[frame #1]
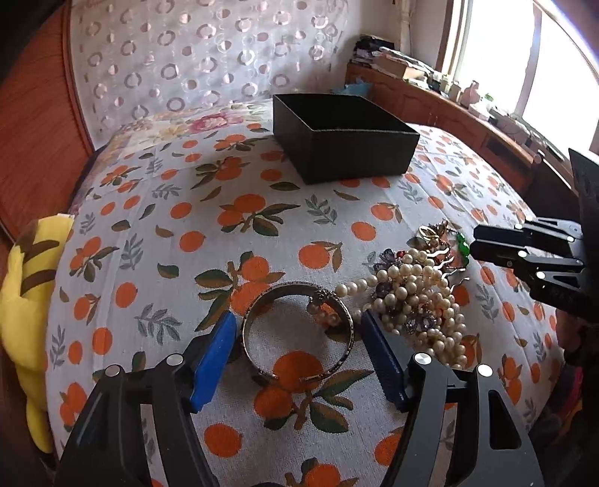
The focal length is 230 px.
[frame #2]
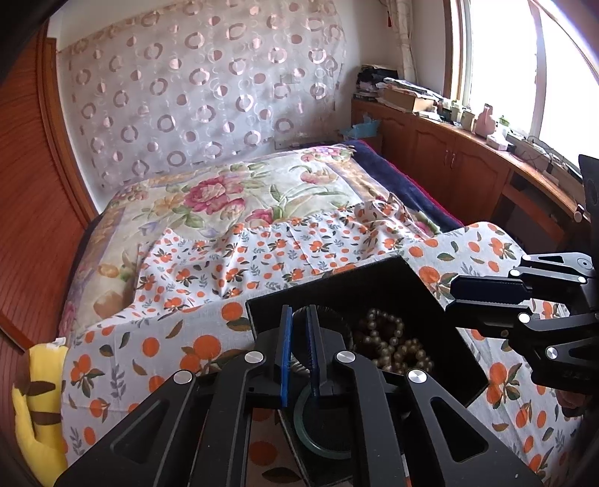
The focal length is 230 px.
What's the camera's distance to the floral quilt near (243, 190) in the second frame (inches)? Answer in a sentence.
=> Looking through the camera, the floral quilt near (243, 190) in the second frame is about 35.8 inches away.
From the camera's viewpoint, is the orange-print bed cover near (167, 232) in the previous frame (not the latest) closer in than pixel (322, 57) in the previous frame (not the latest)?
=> yes
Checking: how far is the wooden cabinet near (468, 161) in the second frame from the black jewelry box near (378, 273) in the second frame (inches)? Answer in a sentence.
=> The distance from the wooden cabinet near (468, 161) in the second frame to the black jewelry box near (378, 273) in the second frame is 52.1 inches.
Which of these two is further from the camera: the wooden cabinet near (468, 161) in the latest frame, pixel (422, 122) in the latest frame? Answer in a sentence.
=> In terms of distance to the camera, between the wooden cabinet near (468, 161) in the latest frame and pixel (422, 122) in the latest frame the larger belongs to pixel (422, 122) in the latest frame.
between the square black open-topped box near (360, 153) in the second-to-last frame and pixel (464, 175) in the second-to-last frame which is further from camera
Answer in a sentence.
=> Measured from the camera, the farther of the square black open-topped box near (360, 153) in the second-to-last frame and pixel (464, 175) in the second-to-last frame is pixel (464, 175) in the second-to-last frame.
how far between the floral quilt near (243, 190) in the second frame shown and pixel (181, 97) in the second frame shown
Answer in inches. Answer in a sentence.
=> The real-world distance between the floral quilt near (243, 190) in the second frame shown and pixel (181, 97) in the second frame shown is approximately 46.8 inches.
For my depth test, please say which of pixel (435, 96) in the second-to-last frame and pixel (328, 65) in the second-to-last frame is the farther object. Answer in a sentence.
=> Between pixel (328, 65) in the second-to-last frame and pixel (435, 96) in the second-to-last frame, the one that lies farther from the camera is pixel (328, 65) in the second-to-last frame.
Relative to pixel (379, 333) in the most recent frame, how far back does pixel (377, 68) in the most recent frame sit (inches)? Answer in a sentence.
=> Pixel (377, 68) in the most recent frame is more remote from the camera than pixel (379, 333) in the most recent frame by 47.3 inches.
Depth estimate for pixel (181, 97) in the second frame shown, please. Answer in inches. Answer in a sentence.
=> Pixel (181, 97) in the second frame shown lies at roughly 49.8 inches from the camera.
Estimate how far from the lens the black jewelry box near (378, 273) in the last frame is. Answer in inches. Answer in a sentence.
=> Relative to the camera, the black jewelry box near (378, 273) in the last frame sits at a depth of 6.9 inches.
